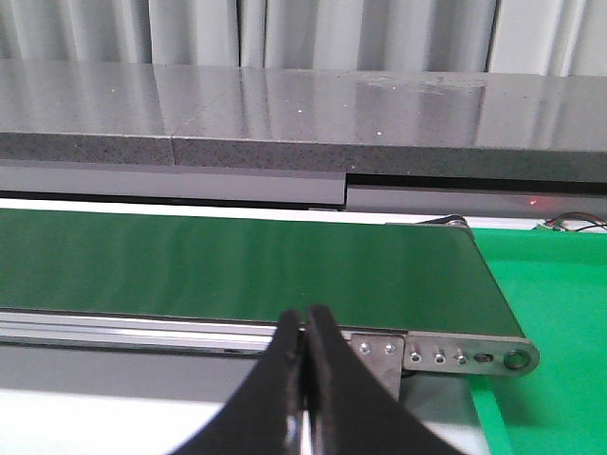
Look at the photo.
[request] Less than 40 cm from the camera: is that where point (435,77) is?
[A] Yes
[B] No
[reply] B
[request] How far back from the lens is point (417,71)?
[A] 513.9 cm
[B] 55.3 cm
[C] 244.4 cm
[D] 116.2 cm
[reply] D
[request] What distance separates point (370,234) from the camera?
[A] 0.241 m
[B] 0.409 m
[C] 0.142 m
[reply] B
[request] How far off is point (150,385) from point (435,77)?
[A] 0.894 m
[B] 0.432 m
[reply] A
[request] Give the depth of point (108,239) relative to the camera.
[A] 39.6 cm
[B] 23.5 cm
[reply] A
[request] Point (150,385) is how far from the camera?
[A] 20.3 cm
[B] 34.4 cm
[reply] B
